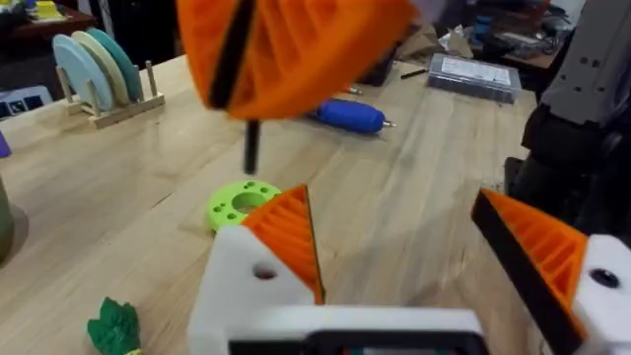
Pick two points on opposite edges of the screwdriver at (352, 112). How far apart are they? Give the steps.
Real size ≈ 4.8 cm
Endpoints: (348, 130), (355, 101)
Size in pixels = √((355 - 348)² + (130 - 101)²) = 30 px
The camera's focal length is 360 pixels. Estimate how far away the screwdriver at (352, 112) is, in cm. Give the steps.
Distance = focal length · real size / size in pixels = 360 · 4.8 / 30 = 57.6 cm
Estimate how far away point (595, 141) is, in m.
0.369
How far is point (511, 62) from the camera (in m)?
1.348
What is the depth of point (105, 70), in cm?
50.7
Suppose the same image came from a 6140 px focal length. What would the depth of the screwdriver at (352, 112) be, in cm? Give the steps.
Distance = focal length · real size / size in pixels = 6140 · 4.8 / 30 = 982.4 cm
